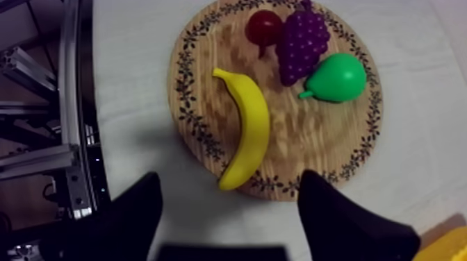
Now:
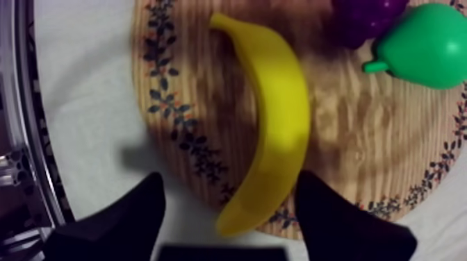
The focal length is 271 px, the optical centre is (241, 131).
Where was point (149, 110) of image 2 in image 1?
[179, 118]
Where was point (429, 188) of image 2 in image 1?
[357, 166]
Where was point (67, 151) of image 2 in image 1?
[115, 147]
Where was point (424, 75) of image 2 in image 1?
[334, 92]
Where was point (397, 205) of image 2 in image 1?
[335, 177]
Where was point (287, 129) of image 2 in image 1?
[257, 120]
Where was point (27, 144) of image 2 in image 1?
[80, 144]
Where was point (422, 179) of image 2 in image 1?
[350, 160]
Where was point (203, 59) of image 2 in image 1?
[209, 92]
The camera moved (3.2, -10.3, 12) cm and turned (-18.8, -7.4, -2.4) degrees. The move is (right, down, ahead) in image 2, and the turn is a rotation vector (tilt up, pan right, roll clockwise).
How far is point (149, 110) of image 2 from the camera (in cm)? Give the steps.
Same point in image 1: (179, 118)
Lens distortion: small
Corrected for the turn = (179, 118) rotated by (18.8, 7.4, 2.4) degrees = (215, 23)
Disparity in y = 23 − 110 = -87 px
Pixels from centre = 23 − 131 = -108 px
Depth = (focal length × move down − pixels from centre × move ahead) ÷ disparity = (271 × (-10.3) − (-108) × 12) ÷ (-87) = (-2791.3 − (-1296)) ÷ (-87) = -1495.3 ÷ (-87) = 17.2 cm
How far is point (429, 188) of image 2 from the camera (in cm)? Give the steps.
Same point in image 1: (357, 166)
Lens distortion: too large to triangulate
Depth ≈ 19.1 cm
